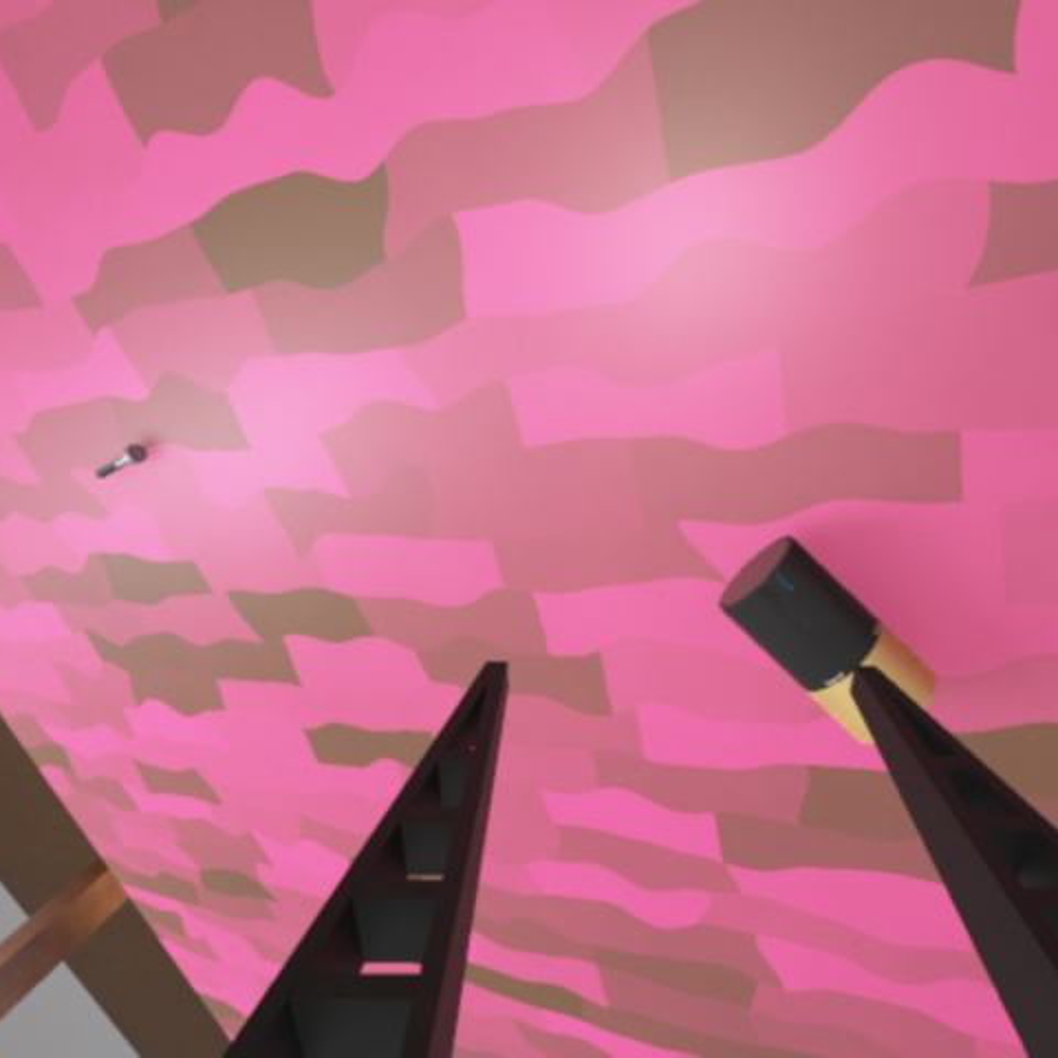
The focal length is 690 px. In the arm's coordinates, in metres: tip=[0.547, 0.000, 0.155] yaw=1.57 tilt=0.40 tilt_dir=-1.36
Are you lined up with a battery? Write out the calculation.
Battery: at (818, 631)
Spot straight below the gripper: (747, 526)
Offset right in the picture ≈ 0.023 m
Offset up in the picture ≈ -0.011 m
Picture right, in the arm's axes = (cos(yaw), sin(yaw)) = (cos(1.57), sin(1.57)) = (0.001, 1.000)
Picture up, in the arm's axes = (-sin(yaw), cos(yaw)) = (-1.000, 0.001)
Move = offset right × picture right + offset up × picture up = 0.023 × (0.001, 1.000) + (-0.011) × (-1.000, 0.001) = (0.011, 0.023) m
New position = tip + move = (0.547, 0.000) + (0.011, 0.023) = (0.558, 0.023) m
Distance to move = √(0.011² + 0.023²) = 0.025 m
Lined up (within 0.02 m)? 0.025 ≥ 0.02, so no
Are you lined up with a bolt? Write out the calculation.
Bolt: at (117, 463)
Spot straight below the gripper: (747, 526)
Offset right in the picture ≈ -0.246 m
Offset up in the picture ≈ -0.024 m (measured parallel to the ground, though from here the point appears above the landing spot)
Picture right, in the arm's axes = (cos(yaw), sin(yaw)) = (cos(1.57), sin(1.57)) = (0.001, 1.000)
Picture up, in the arm's axes = (-sin(yaw), cos(yaw)) = (-1.000, 0.001)
Move = offset right × picture right + offset up × picture up = -0.246 × (0.001, 1.000) + (-0.024) × (-1.000, 0.001) = (0.024, -0.246) m
New position = tip + move = (0.547, 0.000) + (0.024, -0.246) = (0.571, -0.246) m
Distance to move = √(0.024² + (-0.246)²) = 0.247 m
Lined up (within 0.02 m)? 0.247 ≥ 0.02, so no
